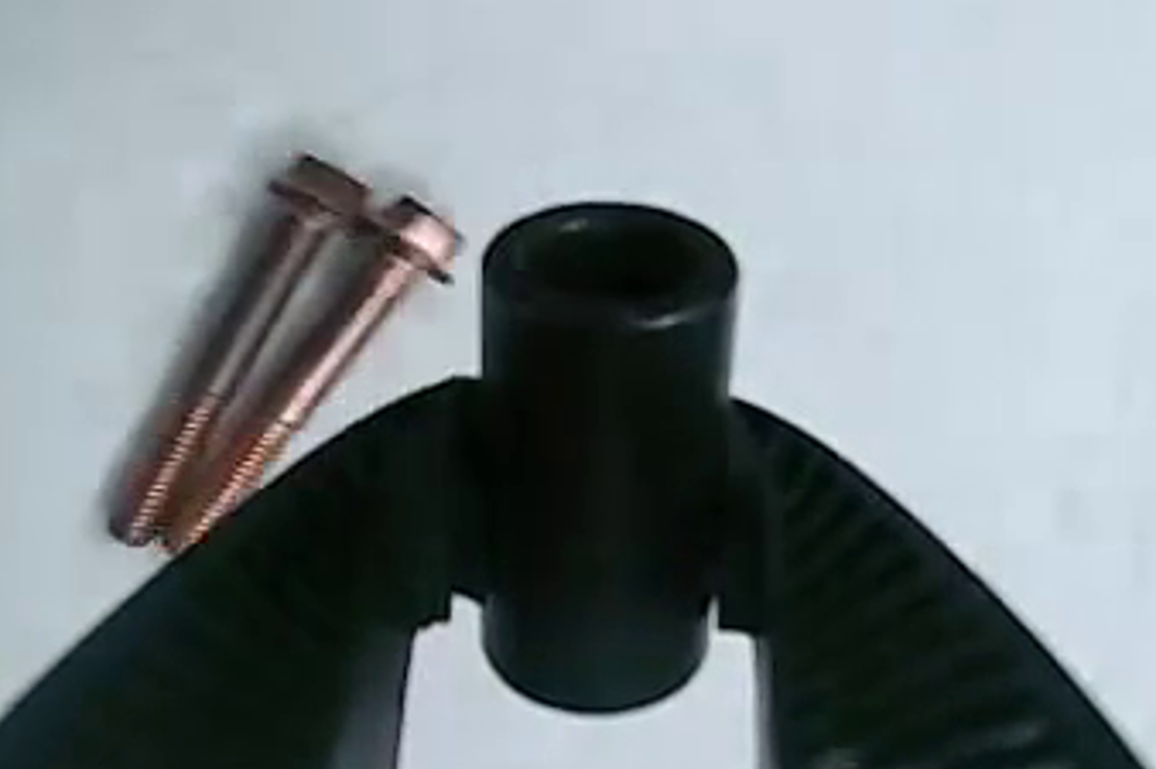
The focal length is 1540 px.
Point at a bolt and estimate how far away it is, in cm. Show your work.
Pixel: (319, 199)
Endpoints: (124, 497), (337, 167)
Size in pixels = sqrt((337 - 124)**2 + (497 - 167)**2) = 393 px
True size ~ 6.7 cm
Distance = focal length * true size / size in pixels = 1540 * 6.7 / 393 = 26.3 cm
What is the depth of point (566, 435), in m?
0.12
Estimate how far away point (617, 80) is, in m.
0.28
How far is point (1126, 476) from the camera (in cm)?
29.2
